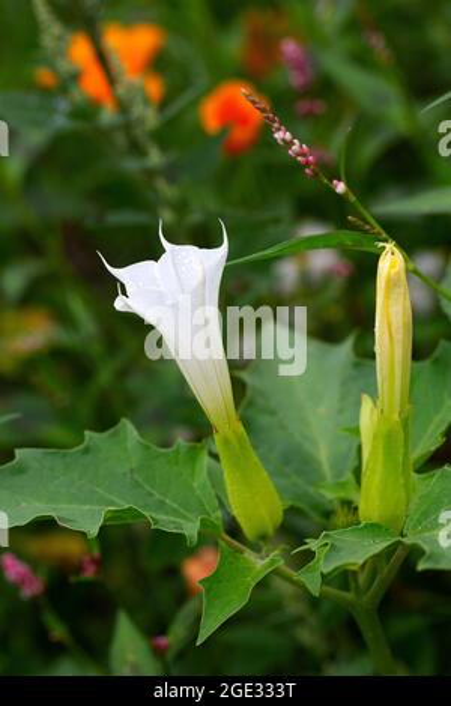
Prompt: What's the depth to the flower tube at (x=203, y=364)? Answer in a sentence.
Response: In camera coordinates, the flower tube at (x=203, y=364) has a depth of 0.454 meters.

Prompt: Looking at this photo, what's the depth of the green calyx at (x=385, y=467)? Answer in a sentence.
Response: Along the camera's viewing axis, the green calyx at (x=385, y=467) is 0.452 meters out.

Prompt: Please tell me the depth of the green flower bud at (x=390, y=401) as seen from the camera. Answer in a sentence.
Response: The camera sees the green flower bud at (x=390, y=401) at a depth of 0.451 meters.

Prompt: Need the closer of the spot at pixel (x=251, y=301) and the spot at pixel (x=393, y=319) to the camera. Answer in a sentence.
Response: Between the spot at pixel (x=251, y=301) and the spot at pixel (x=393, y=319), the one closer to the camera is the spot at pixel (x=393, y=319).

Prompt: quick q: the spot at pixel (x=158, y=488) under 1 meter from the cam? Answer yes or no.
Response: Yes.

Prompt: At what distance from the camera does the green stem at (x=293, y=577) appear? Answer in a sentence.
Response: The green stem at (x=293, y=577) has a depth from the camera of 0.461 meters.

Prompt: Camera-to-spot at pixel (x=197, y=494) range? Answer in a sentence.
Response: The spot at pixel (x=197, y=494) lies at roughly 0.478 meters from the camera.

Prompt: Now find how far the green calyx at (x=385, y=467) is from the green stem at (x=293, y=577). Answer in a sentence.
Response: The Euclidean distance from the green stem at (x=293, y=577) to the green calyx at (x=385, y=467) measures 0.038 meters.

